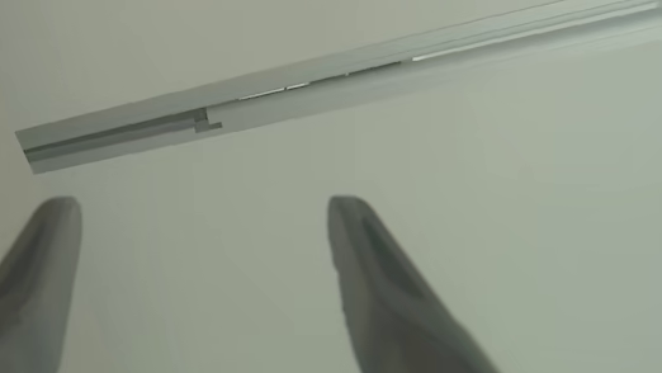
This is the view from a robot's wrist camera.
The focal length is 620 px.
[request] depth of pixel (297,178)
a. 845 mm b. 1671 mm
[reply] a.
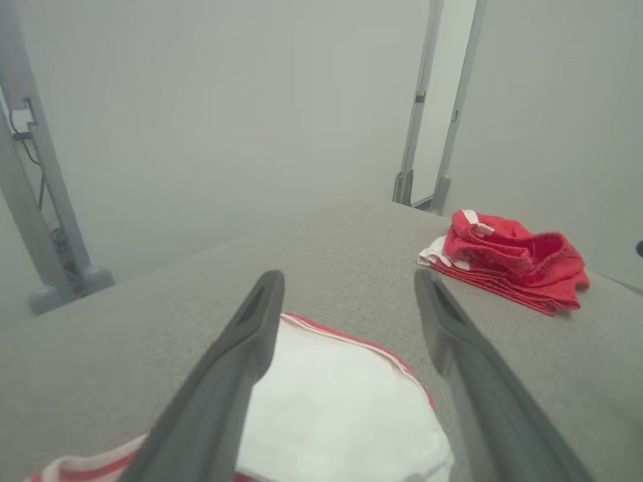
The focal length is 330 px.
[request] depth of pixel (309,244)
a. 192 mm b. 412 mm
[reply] b.
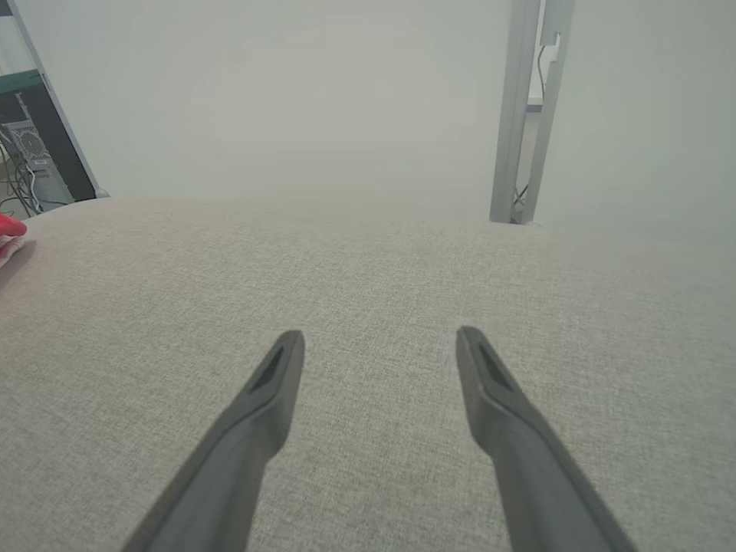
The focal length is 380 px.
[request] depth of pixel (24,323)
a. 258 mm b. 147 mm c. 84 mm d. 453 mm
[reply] a.
